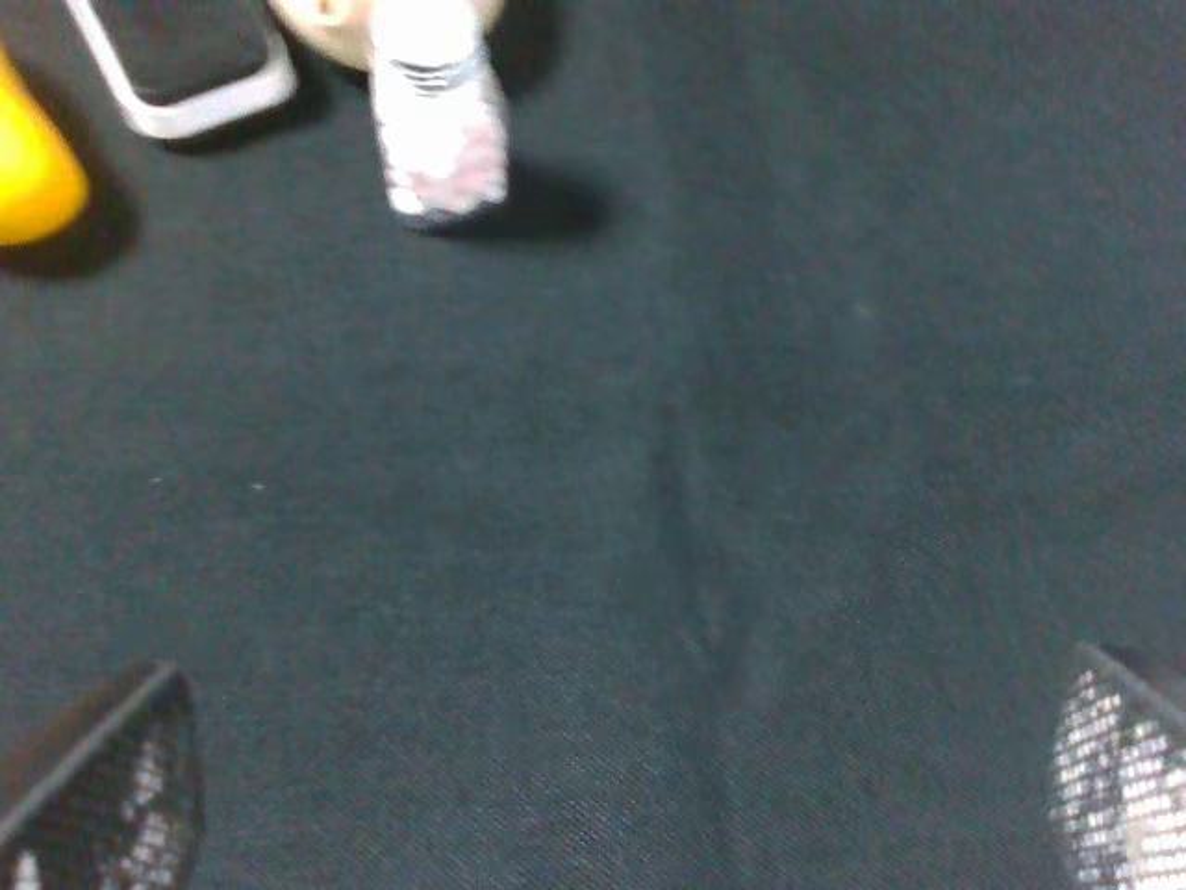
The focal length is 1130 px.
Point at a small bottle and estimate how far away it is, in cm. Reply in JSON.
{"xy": [438, 102], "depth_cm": 35.3}
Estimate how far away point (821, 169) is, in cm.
44.0
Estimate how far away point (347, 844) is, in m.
0.34
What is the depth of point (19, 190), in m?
0.37
